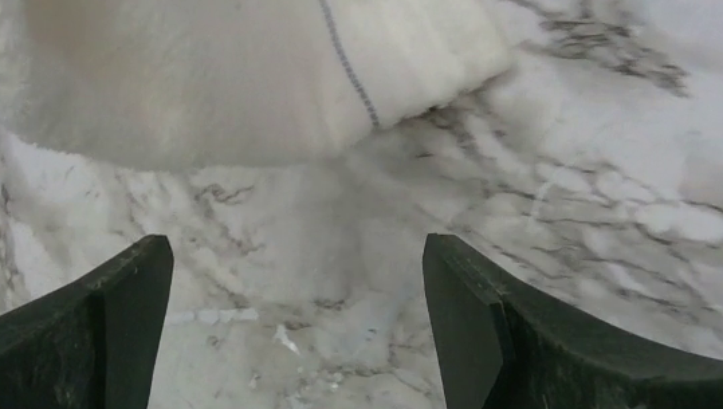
The 3D distance between the surface at <486, 209> and the surface at <655, 200> comes to 6.8cm.
The 3D distance between the surface at <110, 246> and the surface at <495, 317> comes to 28.3cm.
The 3D distance between the surface at <302, 279> and the surface at <382, 196> comes to 5.7cm.
The z-distance from the camera to the surface at <382, 196> is 28.4cm.
Relative to the camera, the surface at <655, 200> sits at a depth of 24.8cm.
The surface at <572, 15> is at a depth of 27.5cm.
Between the surface at <486, 209> and the surface at <495, 317>, the one closer to the camera is the surface at <495, 317>.
